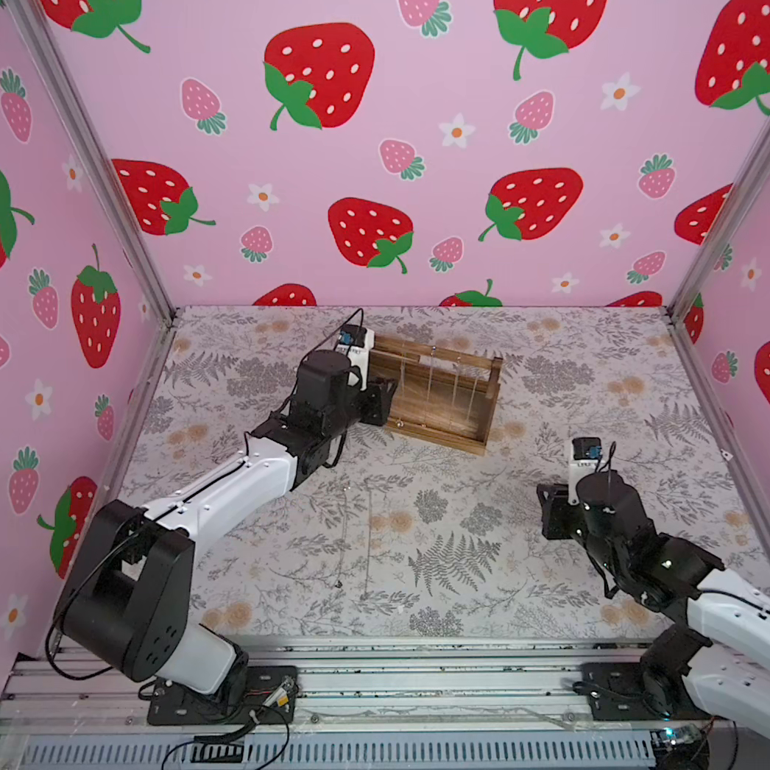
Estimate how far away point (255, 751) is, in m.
0.716
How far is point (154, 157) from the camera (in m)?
0.998
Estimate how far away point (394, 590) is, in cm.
84.7
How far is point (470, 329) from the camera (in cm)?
121.0
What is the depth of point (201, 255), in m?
1.145
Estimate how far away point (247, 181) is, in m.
1.033
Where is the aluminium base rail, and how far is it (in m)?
(450, 701), 0.753 m
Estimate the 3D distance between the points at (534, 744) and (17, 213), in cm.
104.6
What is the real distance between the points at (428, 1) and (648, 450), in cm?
85.2
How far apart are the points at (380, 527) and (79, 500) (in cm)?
53.1
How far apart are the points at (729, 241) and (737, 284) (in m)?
0.098
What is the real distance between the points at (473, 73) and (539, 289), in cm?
50.7
